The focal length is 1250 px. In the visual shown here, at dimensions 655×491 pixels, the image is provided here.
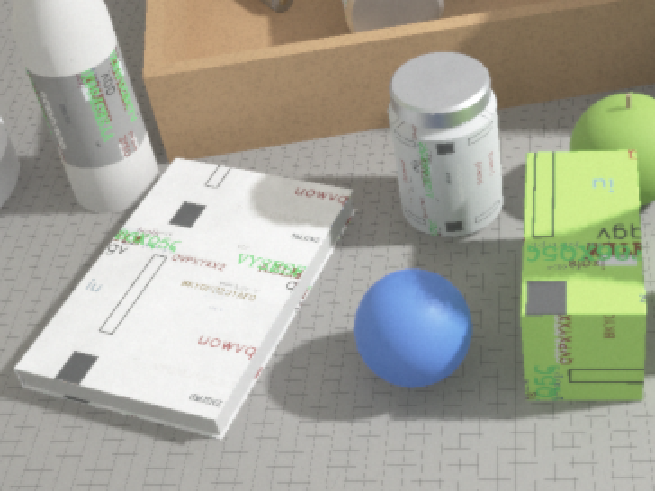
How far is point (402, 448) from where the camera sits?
2.246 ft

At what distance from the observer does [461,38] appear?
844 millimetres

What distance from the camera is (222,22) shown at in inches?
40.04

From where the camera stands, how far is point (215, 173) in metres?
0.853

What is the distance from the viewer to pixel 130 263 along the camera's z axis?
0.800m

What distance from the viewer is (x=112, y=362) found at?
29.14 inches

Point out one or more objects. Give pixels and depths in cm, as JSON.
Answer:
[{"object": "ball", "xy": [412, 328], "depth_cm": 66.9}, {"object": "jar", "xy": [445, 144], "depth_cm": 73.9}]

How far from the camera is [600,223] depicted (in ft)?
2.249

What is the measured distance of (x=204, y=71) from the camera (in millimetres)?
847
